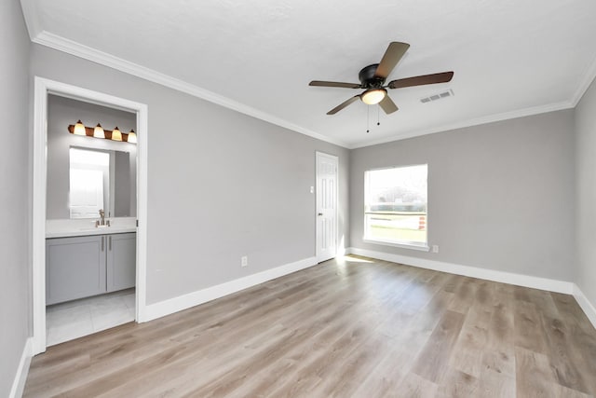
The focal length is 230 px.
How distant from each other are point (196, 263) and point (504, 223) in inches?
181

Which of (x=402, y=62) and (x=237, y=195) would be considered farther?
(x=237, y=195)

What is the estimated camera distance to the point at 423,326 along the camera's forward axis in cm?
235

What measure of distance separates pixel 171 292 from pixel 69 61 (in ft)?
7.94

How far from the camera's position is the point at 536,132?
11.2 ft

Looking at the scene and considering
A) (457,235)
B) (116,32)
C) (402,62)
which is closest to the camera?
(116,32)

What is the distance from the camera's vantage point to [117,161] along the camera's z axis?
3.44 meters

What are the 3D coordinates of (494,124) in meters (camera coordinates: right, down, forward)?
(3.17, -1.20, 3.71)

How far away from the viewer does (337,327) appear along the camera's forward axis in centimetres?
233

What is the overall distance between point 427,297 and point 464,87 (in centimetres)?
268

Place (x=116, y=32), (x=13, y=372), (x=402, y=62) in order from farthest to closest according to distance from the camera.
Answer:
(x=402, y=62) > (x=116, y=32) > (x=13, y=372)

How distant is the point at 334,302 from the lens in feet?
9.53

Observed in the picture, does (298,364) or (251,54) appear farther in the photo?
(251,54)

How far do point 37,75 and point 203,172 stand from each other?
1.55m

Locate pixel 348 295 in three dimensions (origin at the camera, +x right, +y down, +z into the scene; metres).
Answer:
(0.69, 1.30, 3.13)

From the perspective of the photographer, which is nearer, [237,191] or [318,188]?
[237,191]

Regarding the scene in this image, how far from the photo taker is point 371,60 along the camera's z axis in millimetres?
2250

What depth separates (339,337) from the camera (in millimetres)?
2156

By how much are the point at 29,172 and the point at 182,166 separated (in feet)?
3.87

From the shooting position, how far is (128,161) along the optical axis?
3.52 meters

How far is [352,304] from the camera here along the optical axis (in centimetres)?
285

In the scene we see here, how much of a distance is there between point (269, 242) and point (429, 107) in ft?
10.3

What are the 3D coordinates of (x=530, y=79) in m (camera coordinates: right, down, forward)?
(2.62, -1.35, 2.60)
